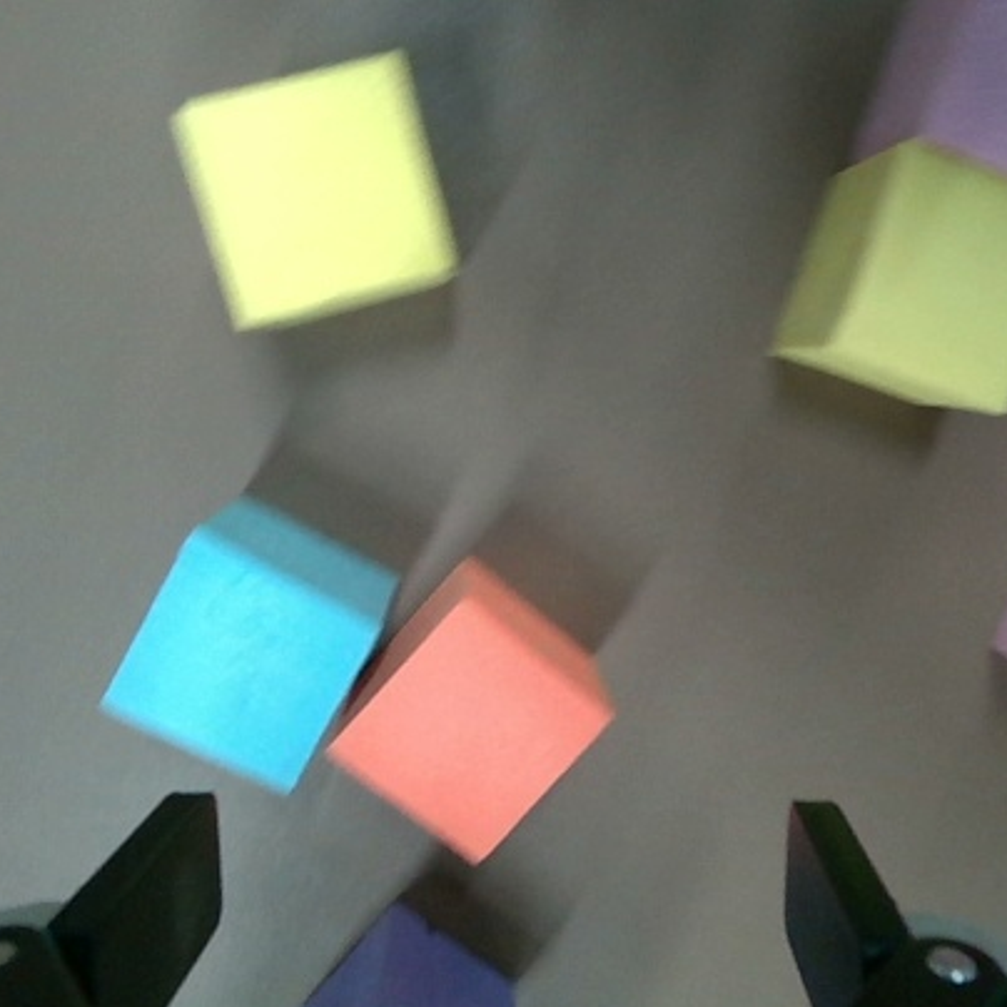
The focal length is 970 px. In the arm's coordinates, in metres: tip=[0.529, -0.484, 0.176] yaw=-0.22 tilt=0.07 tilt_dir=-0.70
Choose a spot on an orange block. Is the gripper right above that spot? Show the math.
Orange block: at (472, 709)
Going straight down, the gripper lands at: (505, 646)
Error right in the image ≈ -0.010 m
Error up in the image ≈ -0.019 m
Image right, in the arm's axes = (cos(yaw), sin(yaw)) = (cos(-0.22), sin(-0.22)) = (0.976, -0.218)
Image up, in the arm's axes = (-sin(yaw), cos(yaw)) = (0.218, 0.976)
Move = error right × image right + error up × image up = -0.010 × (0.976, -0.218) + (-0.019) × (0.218, 0.976) = (-0.014, -0.016) m
New position = tip + move = (0.529, -0.484) + (-0.014, -0.016) = (0.515, -0.500) m
Distance to move = √((-0.014)² + (-0.016)²) = 0.021 m
Lined up (within 0.02 m)? 0.021 ≥ 0.02, so no
